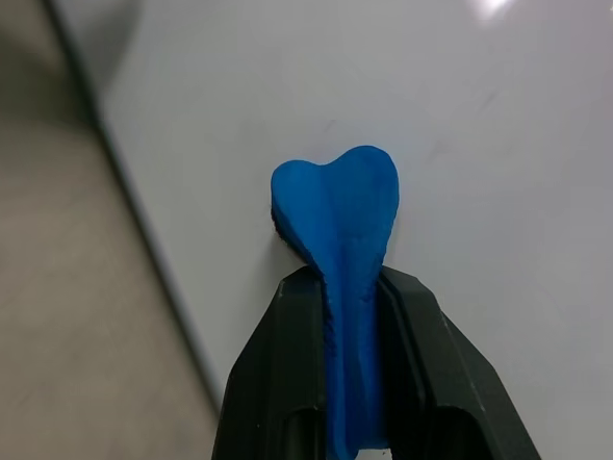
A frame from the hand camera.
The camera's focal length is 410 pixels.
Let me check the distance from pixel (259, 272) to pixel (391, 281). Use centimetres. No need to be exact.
Approx. 5 cm.
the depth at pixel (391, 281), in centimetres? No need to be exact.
Approx. 8 cm.
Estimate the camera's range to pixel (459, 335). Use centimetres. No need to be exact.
Approx. 7 cm.
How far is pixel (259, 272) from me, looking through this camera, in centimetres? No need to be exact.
Approx. 13 cm.
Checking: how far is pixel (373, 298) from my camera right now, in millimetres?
Approx. 84 mm.
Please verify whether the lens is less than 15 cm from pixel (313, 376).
Yes.
